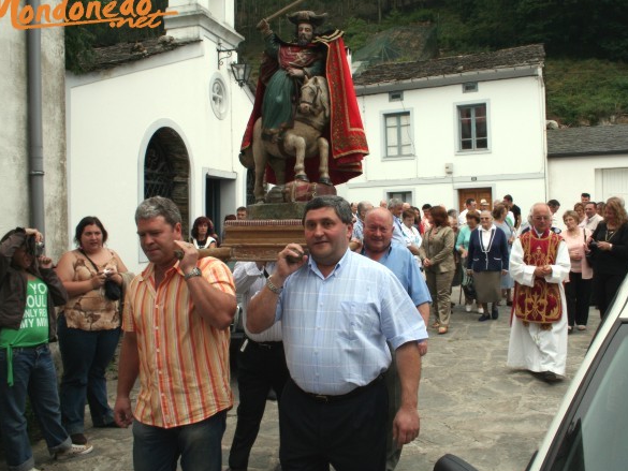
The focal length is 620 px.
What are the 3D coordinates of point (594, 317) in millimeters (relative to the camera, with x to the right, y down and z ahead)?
(5089, 1482, 11231)

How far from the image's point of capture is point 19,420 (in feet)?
15.0

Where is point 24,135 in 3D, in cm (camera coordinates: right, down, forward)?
(-292, -101, 622)

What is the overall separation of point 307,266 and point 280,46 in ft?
6.88

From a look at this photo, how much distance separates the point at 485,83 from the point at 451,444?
65.2 feet

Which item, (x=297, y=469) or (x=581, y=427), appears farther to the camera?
(x=297, y=469)

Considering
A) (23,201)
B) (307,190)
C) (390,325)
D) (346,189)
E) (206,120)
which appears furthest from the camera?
(346,189)

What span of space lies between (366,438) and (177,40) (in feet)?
32.3

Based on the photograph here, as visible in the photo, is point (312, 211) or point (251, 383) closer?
point (312, 211)

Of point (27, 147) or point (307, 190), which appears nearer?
point (307, 190)

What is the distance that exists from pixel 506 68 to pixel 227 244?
68.5ft

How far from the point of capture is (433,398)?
21.7ft

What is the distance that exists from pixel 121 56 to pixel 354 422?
8.75 metres

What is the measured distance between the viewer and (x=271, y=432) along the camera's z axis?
5.68 meters

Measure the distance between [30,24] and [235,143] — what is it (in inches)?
270

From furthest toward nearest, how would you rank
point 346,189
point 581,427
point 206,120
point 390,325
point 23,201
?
point 346,189 → point 206,120 → point 23,201 → point 390,325 → point 581,427

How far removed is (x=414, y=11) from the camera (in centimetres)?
5728

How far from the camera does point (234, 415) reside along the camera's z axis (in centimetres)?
636

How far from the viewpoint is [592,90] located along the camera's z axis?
3716 cm

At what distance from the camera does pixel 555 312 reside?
7.03 m

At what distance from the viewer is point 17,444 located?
4549 mm

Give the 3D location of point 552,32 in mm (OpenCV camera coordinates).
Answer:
(16493, -14043, 42692)

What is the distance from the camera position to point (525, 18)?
43.6m
